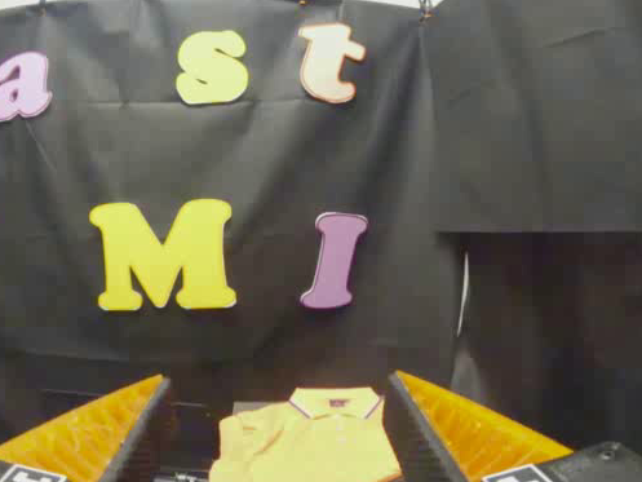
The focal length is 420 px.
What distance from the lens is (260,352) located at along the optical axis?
1.08m

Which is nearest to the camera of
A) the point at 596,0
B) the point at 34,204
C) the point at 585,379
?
the point at 596,0

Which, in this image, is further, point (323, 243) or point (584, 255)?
point (323, 243)

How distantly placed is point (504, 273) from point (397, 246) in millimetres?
307

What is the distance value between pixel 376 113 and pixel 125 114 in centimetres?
68.2

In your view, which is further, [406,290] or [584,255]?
[406,290]

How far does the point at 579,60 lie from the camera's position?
61.0cm

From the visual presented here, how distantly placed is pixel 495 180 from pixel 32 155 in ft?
3.87

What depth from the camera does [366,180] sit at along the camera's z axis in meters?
1.10

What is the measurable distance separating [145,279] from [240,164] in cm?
41.8

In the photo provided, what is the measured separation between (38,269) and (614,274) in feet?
4.46

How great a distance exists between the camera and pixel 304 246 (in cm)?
108.6

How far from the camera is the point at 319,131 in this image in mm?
1084

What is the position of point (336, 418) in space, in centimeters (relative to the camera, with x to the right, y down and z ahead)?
(3.3, 35.6, 66.8)

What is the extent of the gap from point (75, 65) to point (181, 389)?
1080 mm

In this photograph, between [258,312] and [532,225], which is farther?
[258,312]

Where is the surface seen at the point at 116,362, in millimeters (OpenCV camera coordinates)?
(-543, 388, 988)

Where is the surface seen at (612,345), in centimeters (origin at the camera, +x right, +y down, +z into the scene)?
(58.3, 24.5, 64.5)

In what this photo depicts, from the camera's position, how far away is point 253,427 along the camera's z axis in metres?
0.65

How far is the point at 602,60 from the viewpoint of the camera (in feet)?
1.83

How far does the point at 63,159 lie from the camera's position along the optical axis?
3.025 ft

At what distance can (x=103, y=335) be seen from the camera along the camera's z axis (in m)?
0.98

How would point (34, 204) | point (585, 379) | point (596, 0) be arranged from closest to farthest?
point (596, 0)
point (585, 379)
point (34, 204)
